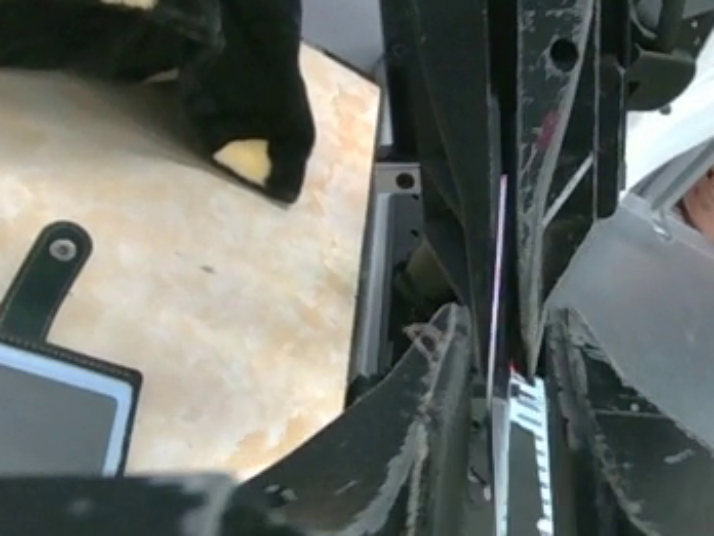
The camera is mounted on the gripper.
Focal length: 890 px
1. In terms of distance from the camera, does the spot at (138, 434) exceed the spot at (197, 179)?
No.
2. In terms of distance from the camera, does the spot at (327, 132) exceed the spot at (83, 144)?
Yes.
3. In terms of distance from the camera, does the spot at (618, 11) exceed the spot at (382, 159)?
No.
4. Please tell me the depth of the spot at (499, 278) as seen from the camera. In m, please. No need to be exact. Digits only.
0.21
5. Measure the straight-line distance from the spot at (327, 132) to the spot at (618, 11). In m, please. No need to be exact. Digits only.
0.39
